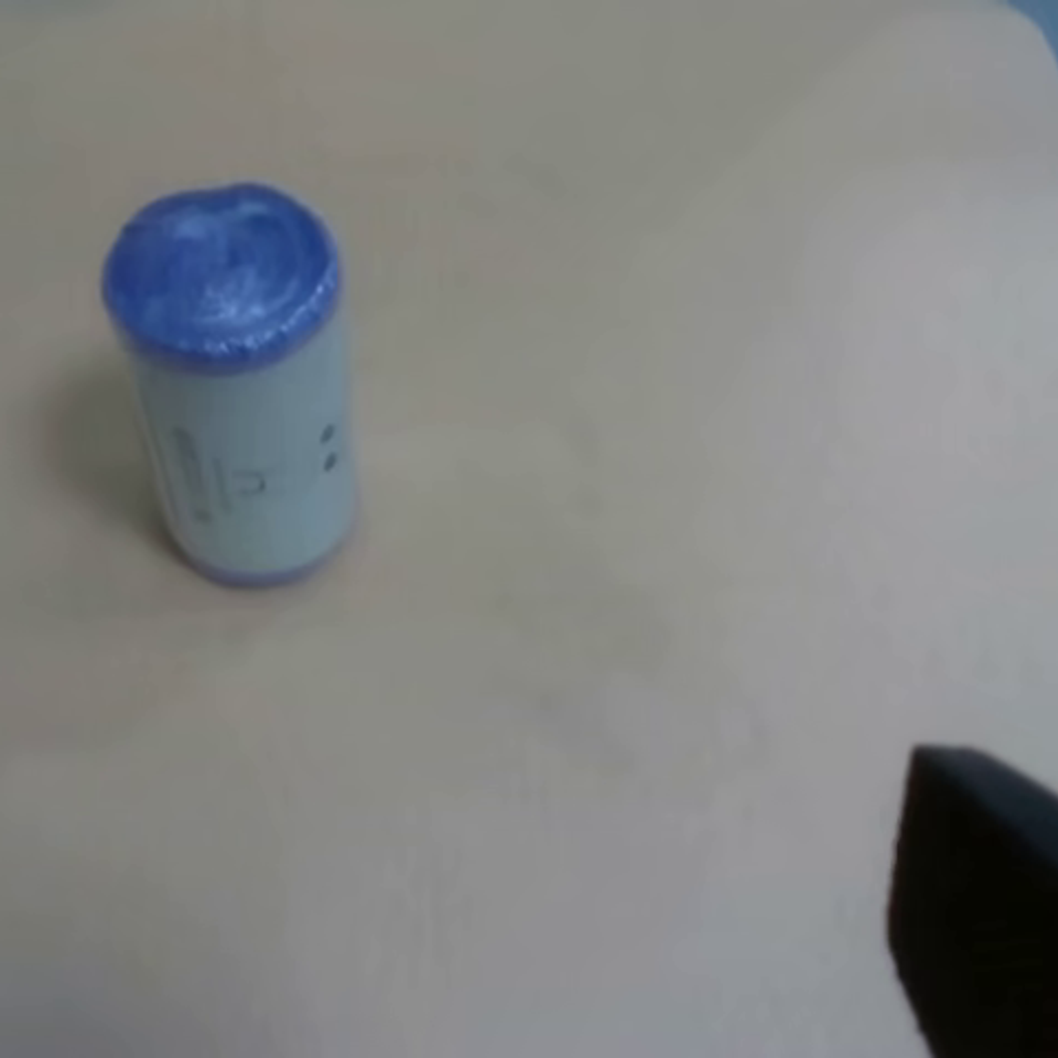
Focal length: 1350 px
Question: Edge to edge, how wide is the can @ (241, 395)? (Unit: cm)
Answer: 5.9 cm or so.

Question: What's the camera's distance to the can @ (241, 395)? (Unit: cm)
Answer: Depth: 36.3 cm.

